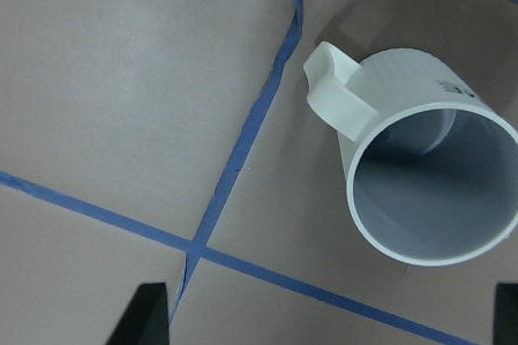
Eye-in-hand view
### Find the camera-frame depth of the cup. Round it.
12 inches.

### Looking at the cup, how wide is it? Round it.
3 inches.

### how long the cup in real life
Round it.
5 inches.

